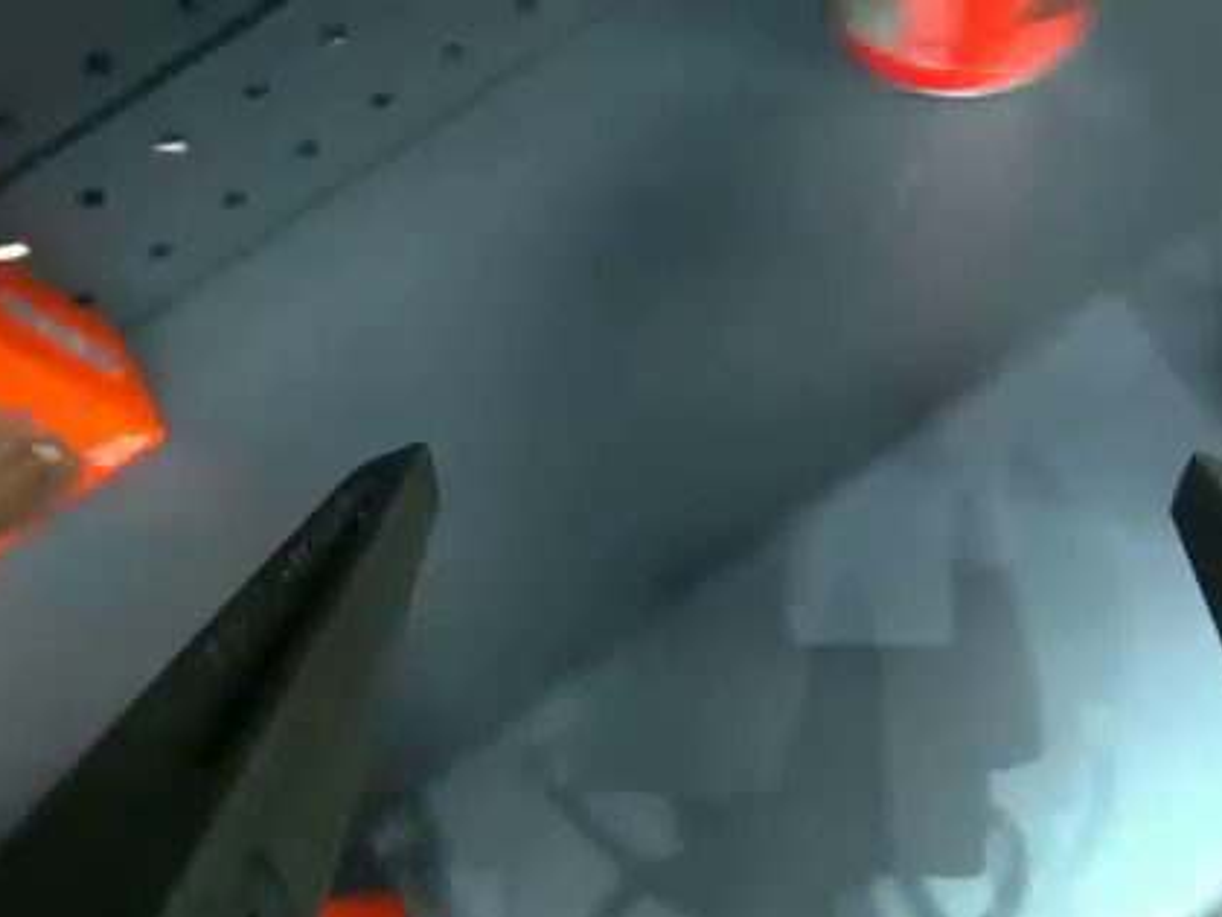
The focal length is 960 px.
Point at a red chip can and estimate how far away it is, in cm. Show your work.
Position in the image: (958, 48)
Endpoints: (853, 48), (1072, 48)
Size in pixels = 1072 - 853 = 219 px
Physical size ≈ 6.0 cm
Depth = focal length * physical size / size in pixels = 960 * 6.0 / 219 = 26.3 cm
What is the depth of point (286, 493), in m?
0.256
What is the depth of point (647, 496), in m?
0.242
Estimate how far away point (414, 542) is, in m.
0.124
